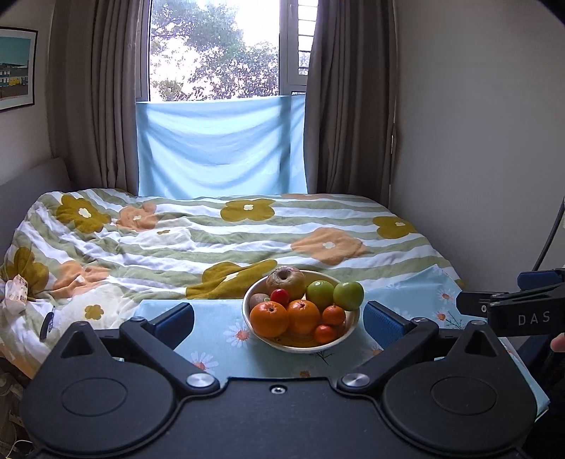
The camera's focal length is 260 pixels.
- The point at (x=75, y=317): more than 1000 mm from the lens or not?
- No
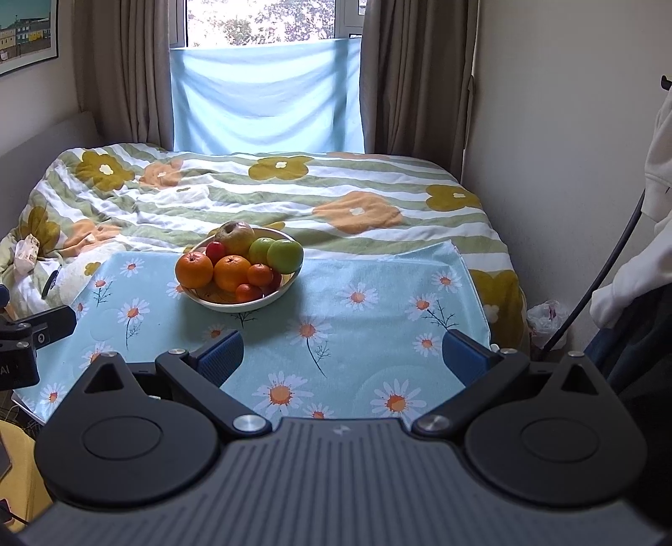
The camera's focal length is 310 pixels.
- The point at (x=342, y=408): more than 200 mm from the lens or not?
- Yes
